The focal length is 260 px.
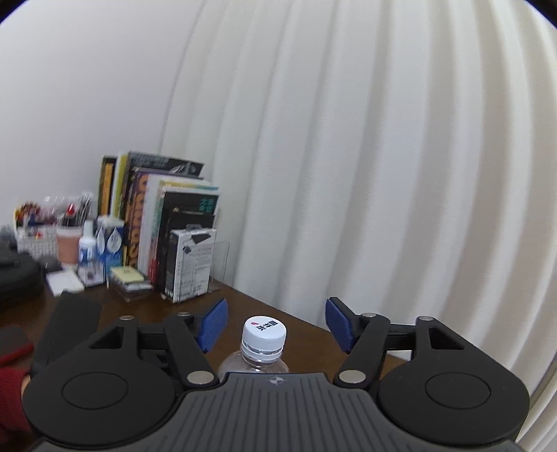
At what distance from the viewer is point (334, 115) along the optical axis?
522mm

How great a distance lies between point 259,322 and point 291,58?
0.639 meters

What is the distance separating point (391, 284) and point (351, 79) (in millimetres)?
467

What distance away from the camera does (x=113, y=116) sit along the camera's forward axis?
63.0 cm

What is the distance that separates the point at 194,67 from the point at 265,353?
90.6cm

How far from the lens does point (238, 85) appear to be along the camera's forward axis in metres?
0.621

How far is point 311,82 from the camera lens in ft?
1.788

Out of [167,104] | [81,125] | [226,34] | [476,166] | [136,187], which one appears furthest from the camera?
[167,104]

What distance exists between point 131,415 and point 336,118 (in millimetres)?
591

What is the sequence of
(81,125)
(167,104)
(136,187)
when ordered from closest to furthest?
(136,187) < (81,125) < (167,104)

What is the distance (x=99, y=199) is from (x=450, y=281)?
824mm

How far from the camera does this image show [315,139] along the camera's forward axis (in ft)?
1.781

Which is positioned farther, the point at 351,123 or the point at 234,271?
the point at 234,271

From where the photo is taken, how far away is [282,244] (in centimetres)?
62.7

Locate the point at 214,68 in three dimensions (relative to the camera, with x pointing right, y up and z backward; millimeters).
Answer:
(-195, 521, -665)

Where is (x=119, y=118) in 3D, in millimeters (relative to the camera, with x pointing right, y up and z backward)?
(-499, 376, -649)

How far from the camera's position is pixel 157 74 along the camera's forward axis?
2.284 feet

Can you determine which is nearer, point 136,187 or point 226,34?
point 136,187

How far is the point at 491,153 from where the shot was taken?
0.368 m

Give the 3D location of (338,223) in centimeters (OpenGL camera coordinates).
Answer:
(13.7, 3.2, -57.5)

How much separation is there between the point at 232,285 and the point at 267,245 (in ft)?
0.468

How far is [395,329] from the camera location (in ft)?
0.279

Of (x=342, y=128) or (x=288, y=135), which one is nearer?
(x=342, y=128)
